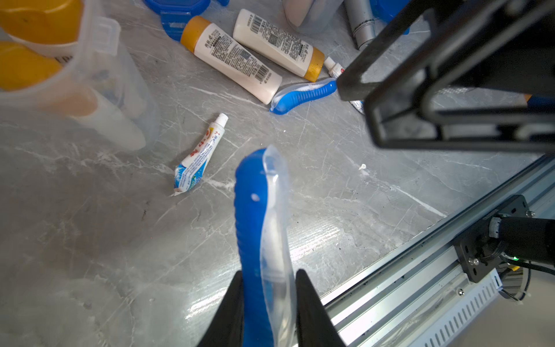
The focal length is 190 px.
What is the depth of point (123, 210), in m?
0.196
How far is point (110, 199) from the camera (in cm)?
19.4
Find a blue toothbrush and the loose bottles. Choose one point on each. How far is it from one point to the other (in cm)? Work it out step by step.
Blue toothbrush: at (249, 210), depth ~ 6.4 cm
Loose bottles: at (237, 60), depth ~ 22.1 cm
Offset across the image ~ 13.3 cm
Depth offset = 22.1 - 6.4 = 15.7 cm
Total distance = sqrt(offset across the image**2 + depth offset**2) = sqrt(13.3**2 + 15.7**2) = 20.6 cm
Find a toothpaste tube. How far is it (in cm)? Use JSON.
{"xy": [199, 156], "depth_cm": 20.6}
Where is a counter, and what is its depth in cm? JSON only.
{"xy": [90, 240], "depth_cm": 18.6}
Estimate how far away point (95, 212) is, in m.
0.190
